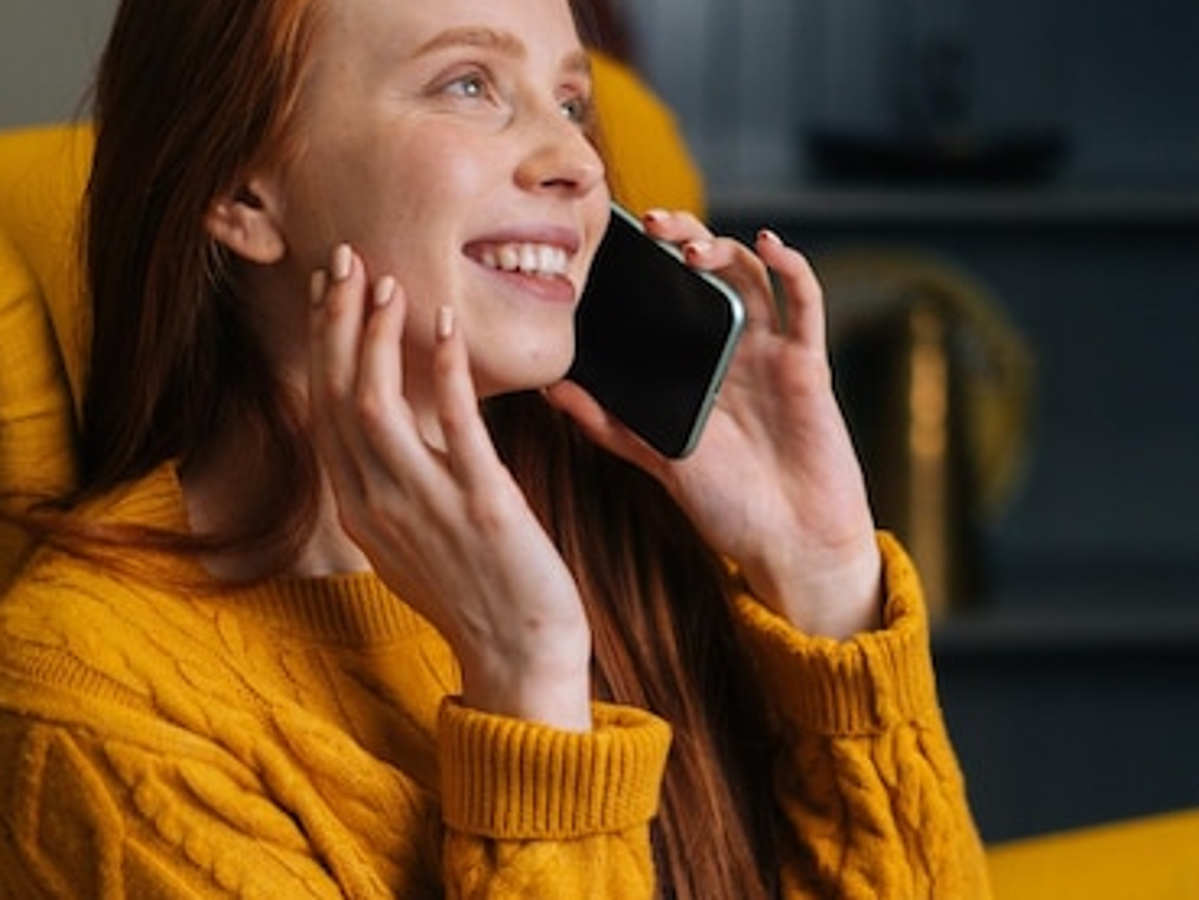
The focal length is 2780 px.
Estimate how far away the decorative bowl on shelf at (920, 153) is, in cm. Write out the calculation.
Opposite edges: (803, 156), (1068, 156)
Physical size ≈ 31.7 cm
Size in the image = 1068 - 803 = 265 px
Depth = focal length · physical size / size in the image = 2780 · 31.7 / 265 = 332.6 cm
